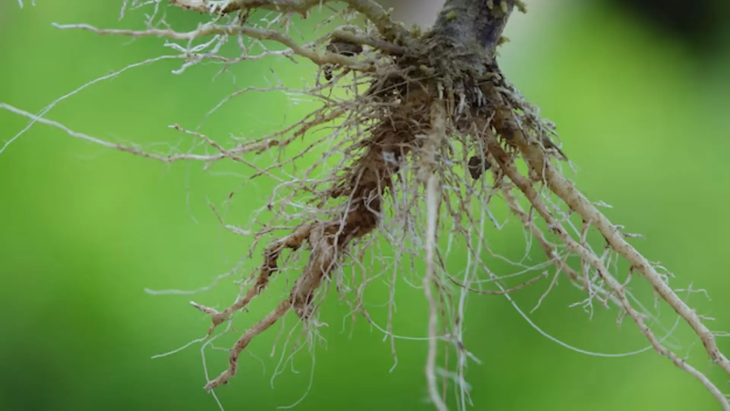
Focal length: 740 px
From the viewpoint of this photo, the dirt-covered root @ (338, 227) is 0.244 m away.
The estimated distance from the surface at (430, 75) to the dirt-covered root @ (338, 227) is 0.058 m.
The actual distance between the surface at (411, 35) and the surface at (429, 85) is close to 0.018 m.
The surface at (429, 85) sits 0.225 m from the camera.
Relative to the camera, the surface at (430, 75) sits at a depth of 0.224 m.
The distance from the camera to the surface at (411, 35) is 0.231 m.
